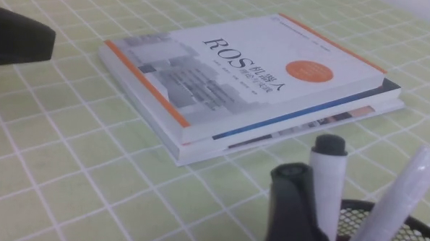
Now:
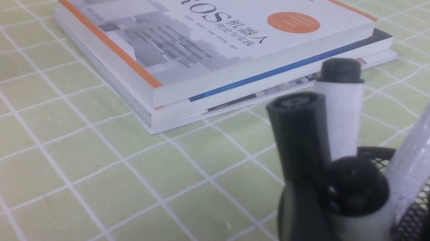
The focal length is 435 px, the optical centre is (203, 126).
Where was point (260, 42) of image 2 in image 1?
[278, 89]
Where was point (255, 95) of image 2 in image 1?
[271, 136]
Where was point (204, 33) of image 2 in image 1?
[229, 78]
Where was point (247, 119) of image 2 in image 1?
[262, 157]
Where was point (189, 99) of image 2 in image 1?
[213, 137]
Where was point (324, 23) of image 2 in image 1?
[337, 73]
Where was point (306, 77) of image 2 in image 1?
[318, 121]
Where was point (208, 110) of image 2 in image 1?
[228, 147]
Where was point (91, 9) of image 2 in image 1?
[132, 51]
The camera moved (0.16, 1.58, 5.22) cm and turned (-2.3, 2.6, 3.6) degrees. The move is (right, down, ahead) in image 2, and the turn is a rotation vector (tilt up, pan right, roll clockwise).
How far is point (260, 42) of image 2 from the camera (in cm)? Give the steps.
In image 1: (278, 89)
Lens distortion: small
Corrected for the turn = (278, 89) rotated by (2.3, -2.6, -3.6) degrees = (255, 68)
Disparity in y = 68 - 42 = 26 px
Pixels from centre = 68 - 126 = -58 px
Depth = (focal length · move down - pixels from centre · move ahead) / disparity = (435 · 1.58 - (-58) · 5.22) / 26 = (687.3 - (-302.76)) / 26 = 990.06 / 26 = 38.1 cm
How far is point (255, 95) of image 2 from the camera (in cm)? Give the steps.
In image 1: (271, 136)
Lens distortion: small
Corrected for the turn = (271, 136) rotated by (2.3, -2.6, -3.6) degrees = (251, 115)
Disparity in y = 115 - 95 = 20 px
Pixels from centre = 115 - 126 = -11 px
Depth = (focal length · move down - pixels from centre · move ahead) / disparity = (435 · 1.58 - (-11) · 5.22) / 20 = (687.3 - (-57.42)) / 20 = 744.72 / 20 = 37.2 cm
